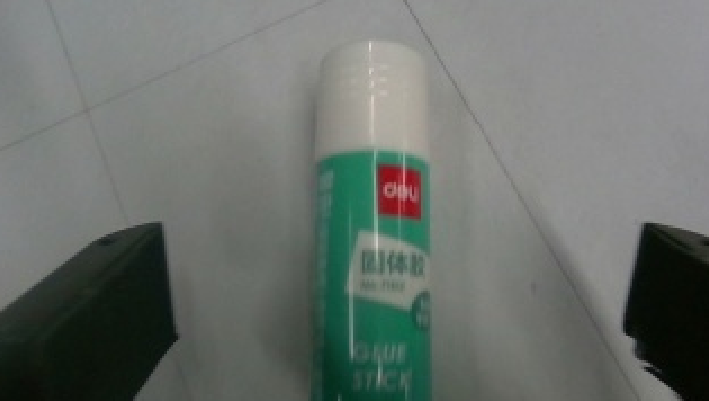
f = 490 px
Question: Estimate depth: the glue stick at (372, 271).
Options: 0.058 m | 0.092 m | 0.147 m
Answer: 0.092 m

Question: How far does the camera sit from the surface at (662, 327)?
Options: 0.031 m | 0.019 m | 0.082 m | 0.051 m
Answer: 0.082 m

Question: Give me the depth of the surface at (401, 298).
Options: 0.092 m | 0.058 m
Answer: 0.092 m

